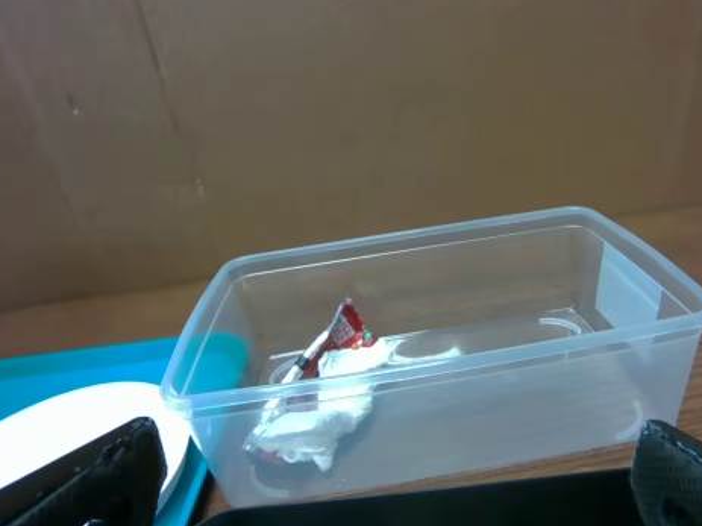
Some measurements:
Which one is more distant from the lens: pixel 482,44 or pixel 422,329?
pixel 482,44
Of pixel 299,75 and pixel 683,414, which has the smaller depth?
Should be pixel 683,414.
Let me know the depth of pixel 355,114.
Depth: 22.1 inches.
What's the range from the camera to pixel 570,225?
Estimated at 15.9 inches.
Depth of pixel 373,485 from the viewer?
Roughly 12.0 inches from the viewpoint.
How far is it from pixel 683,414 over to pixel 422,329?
It comes to 8.5 inches.
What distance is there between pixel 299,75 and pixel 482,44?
I'd say 8.0 inches.
